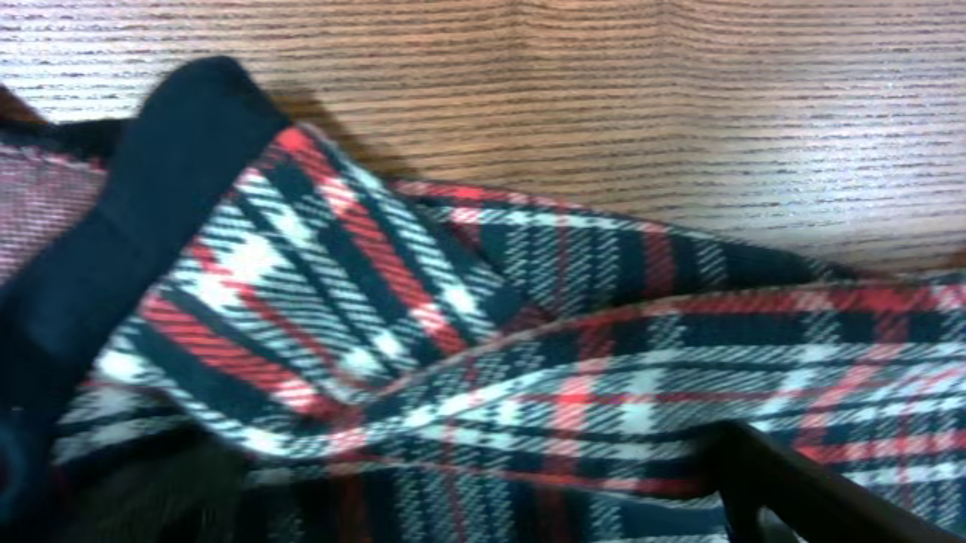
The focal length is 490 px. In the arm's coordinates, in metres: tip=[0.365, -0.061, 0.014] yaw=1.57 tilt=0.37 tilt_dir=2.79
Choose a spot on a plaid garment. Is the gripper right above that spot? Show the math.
Plaid garment: pixel (464, 352)
Spot straight below the gripper: (475, 434)
Gap right in the image ≈ -0.003 m
Gap up in the image ≈ 0.018 m
Image right, in the arm's axes = (cos(yaw), sin(yaw)) = (cos(1.57), sin(1.57)) = (0.001, 1.000)
Image up, in the arm's axes = (-sin(yaw), cos(yaw)) = (-1.000, 0.001)
Move = gap right × image right + gap up × image up = -0.003 × (0.001, 1.000) + 0.018 × (-1.000, 0.001) = (-0.018, -0.003) m
New position = tip + move = (0.365, -0.061) + (-0.018, -0.003) = (0.347, -0.064) m
Distance to move = √((-0.018)² + (-0.003)²) = 0.018 m
Lined up (within 0.02 m)? 0.018 < 0.02, so yes
